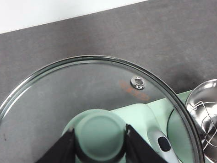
**Straight-line distance, the spot at pixel (13, 42) to the spot at pixel (161, 162) in cm? Leave out the unit.**
55.5

**quick q: the spot at pixel (132, 18) under 40 centimetres from the cam?**
No.

**Where along the depth axis is the spot at pixel (4, 111), counting from the camera in cm? Leave out the unit.**
15.3

**Give me the range from the camera to the spot at pixel (35, 90). (Unit: cm) Leave out the unit.**
16.5

